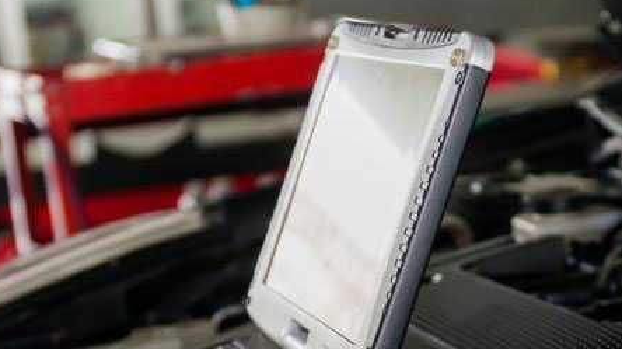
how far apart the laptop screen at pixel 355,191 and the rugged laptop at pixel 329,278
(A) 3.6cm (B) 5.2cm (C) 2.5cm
B
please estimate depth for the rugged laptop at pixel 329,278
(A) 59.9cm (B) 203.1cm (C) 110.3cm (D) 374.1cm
C
